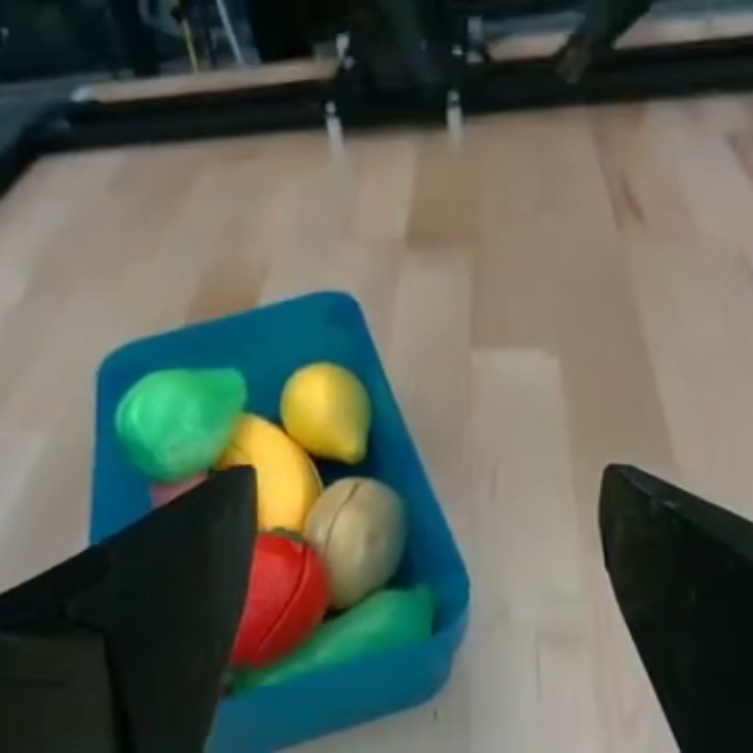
Input: How far is the banana @ <260, 448> laterally from where the fingertips are?
Output: 5 centimeters left
Input: Is the banana @ <260, 448> still farther away than 40 centimeters along the line the tool tip is pointing?
Output: no
